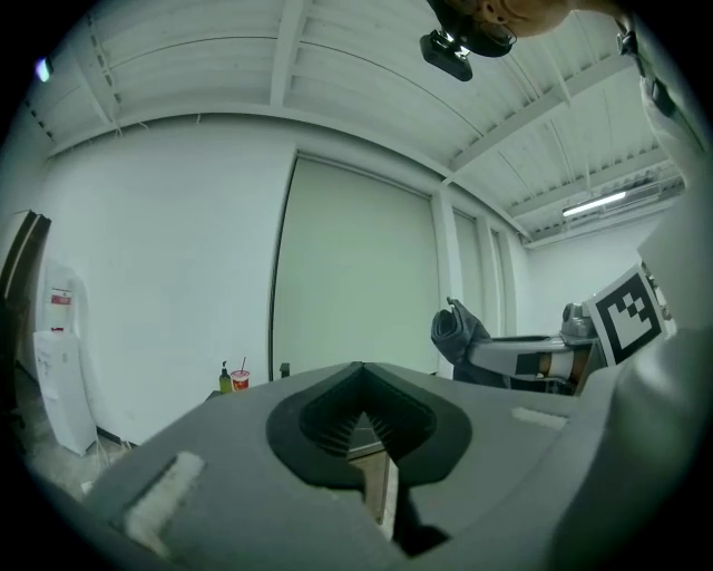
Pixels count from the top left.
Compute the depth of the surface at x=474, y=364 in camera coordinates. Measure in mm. The surface at x=474, y=364 sits about 147mm away.
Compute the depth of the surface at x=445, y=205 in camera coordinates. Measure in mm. The surface at x=445, y=205 sits about 1623mm away.
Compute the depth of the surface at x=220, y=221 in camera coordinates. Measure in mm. The surface at x=220, y=221 sits about 781mm away.
